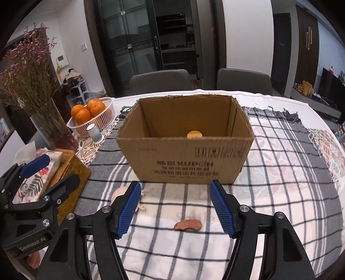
Operator: which one closer to camera, the point at (268, 57) or the cardboard box at (185, 157)?
Robot: the cardboard box at (185, 157)
Operator: which one closer to camera, the point at (271, 201) or the point at (218, 136)?
Robot: the point at (271, 201)
Operator: which one closer to camera, the point at (175, 193) or the point at (212, 150)?
Robot: the point at (212, 150)
Operator: which one closer to camera, the point at (273, 186) or the point at (181, 83)?
Robot: the point at (273, 186)
